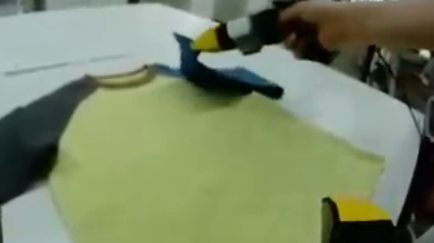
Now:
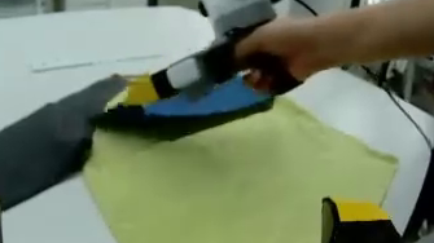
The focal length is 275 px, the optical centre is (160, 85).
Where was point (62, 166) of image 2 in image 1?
[27, 173]
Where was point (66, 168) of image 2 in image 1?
[31, 176]
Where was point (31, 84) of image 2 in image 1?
[3, 87]
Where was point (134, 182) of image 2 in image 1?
[100, 190]
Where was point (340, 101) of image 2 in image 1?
[322, 97]
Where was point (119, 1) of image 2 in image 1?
out of view
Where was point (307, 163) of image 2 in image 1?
[287, 165]
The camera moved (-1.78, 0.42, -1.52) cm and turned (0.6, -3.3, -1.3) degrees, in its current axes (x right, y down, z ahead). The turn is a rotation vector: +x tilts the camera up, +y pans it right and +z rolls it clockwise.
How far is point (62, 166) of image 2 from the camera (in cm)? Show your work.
In image 1: (27, 173)
Lens distortion: too large to triangulate
Depth ≈ 26.7 cm
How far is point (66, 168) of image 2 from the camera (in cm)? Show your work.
In image 1: (31, 176)
Lens distortion: too large to triangulate
Depth ≈ 26.6 cm
